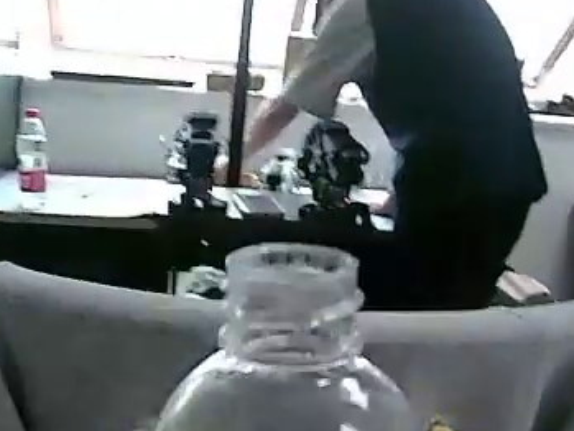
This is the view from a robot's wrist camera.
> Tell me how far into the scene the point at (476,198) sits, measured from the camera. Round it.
~1.4 m.
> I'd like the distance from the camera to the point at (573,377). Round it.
~0.6 m.
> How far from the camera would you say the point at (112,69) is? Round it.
~2.5 m.
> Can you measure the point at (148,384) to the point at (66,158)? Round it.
~2.0 m.
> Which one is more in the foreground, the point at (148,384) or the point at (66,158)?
The point at (148,384).
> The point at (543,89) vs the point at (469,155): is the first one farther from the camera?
Yes.
